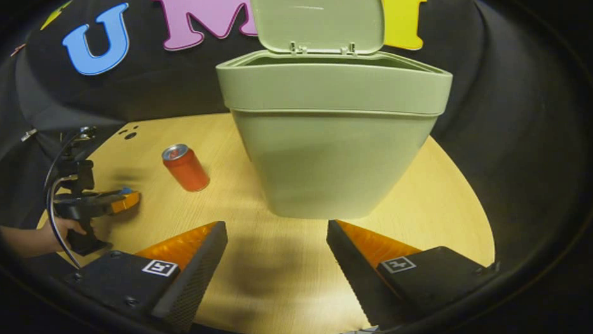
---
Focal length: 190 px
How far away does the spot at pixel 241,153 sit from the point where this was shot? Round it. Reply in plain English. I'd estimate 18 inches.
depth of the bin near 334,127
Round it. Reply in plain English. Somewhere near 6 inches.
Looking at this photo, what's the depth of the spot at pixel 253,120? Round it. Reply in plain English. The depth is 6 inches.
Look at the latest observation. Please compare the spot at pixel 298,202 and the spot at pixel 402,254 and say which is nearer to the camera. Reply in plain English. Pretty sure it's the spot at pixel 402,254.
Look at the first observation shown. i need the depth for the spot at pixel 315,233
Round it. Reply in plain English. The spot at pixel 315,233 sits about 12 inches away.
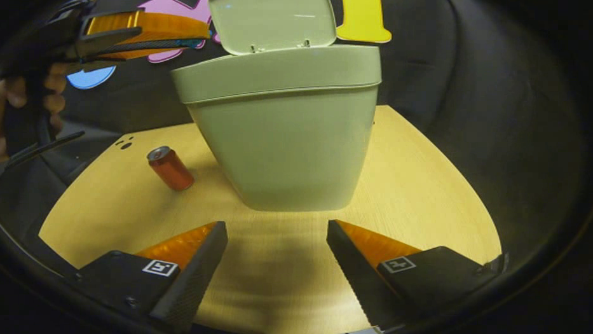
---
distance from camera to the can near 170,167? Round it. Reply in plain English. Its depth is about 13 inches.
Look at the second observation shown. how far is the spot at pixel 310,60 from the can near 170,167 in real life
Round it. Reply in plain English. 13 inches or so.
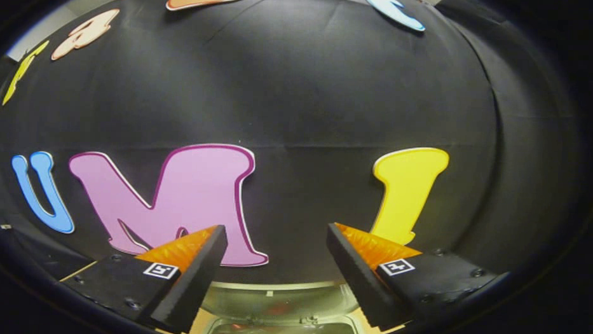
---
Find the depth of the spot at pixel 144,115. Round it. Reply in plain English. Roughly 7 inches.
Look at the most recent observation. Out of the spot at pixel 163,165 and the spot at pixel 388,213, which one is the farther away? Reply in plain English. The spot at pixel 388,213, by depth.
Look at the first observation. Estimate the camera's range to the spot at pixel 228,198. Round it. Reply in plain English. I'd say 14 inches.
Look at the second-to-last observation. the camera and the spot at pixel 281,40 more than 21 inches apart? no
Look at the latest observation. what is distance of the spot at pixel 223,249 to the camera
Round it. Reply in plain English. Approximately 5 inches.
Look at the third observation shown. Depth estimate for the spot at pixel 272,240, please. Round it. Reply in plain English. The spot at pixel 272,240 sits about 11 inches away.
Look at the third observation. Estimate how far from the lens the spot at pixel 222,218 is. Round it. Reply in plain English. That's 10 inches.
